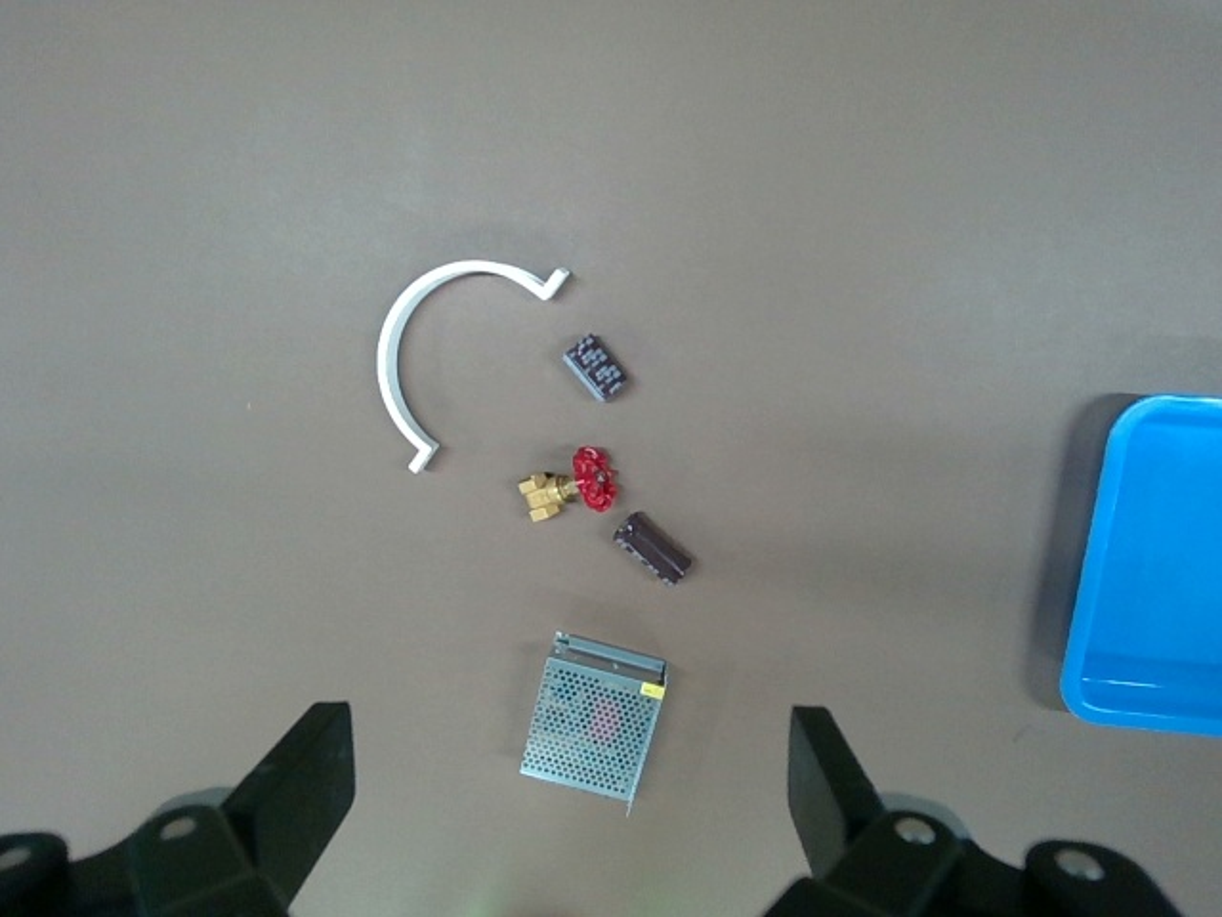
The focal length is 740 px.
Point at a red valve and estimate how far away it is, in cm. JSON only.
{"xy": [592, 467], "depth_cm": 56.6}
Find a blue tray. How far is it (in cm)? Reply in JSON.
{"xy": [1142, 654], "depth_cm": 60.1}
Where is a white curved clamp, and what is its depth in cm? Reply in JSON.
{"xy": [392, 329], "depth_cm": 57.6}
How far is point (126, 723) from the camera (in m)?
0.677
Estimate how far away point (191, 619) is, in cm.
65.5
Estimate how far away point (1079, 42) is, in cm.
52.8
